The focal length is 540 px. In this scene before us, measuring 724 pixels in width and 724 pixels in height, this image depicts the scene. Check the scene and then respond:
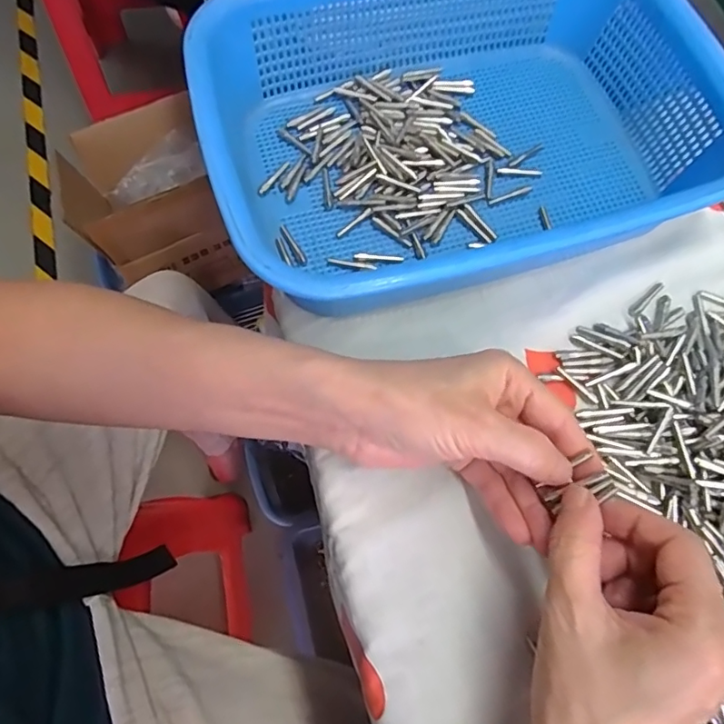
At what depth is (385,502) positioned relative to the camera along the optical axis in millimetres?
275

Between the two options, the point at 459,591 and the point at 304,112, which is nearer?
the point at 459,591

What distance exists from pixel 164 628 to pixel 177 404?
0.33m

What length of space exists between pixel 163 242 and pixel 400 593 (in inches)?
25.67

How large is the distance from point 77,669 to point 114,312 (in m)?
0.26

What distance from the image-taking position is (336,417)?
0.791ft

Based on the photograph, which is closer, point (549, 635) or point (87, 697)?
point (549, 635)

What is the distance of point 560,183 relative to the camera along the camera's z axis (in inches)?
13.48

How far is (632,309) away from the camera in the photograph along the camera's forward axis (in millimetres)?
316

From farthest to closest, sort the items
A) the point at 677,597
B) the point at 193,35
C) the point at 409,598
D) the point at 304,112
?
the point at 304,112 → the point at 193,35 → the point at 409,598 → the point at 677,597

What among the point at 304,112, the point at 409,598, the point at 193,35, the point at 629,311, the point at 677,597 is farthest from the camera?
the point at 304,112

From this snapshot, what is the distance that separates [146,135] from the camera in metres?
0.80

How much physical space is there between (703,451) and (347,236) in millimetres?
226

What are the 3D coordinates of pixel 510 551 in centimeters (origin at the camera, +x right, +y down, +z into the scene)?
(7.4, 9.5, 27.1)

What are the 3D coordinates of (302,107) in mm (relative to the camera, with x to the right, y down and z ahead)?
(-40, -172, 356)

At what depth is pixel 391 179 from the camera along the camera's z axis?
1.085 ft

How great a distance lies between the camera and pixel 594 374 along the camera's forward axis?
0.986 feet

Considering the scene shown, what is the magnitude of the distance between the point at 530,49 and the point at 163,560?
541mm

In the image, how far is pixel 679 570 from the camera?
7.95 inches

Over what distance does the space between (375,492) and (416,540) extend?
0.03 m

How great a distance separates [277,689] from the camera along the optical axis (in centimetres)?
47.6

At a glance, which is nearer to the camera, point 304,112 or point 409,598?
point 409,598

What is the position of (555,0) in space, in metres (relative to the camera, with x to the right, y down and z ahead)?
(0.128, -0.240, 0.346)
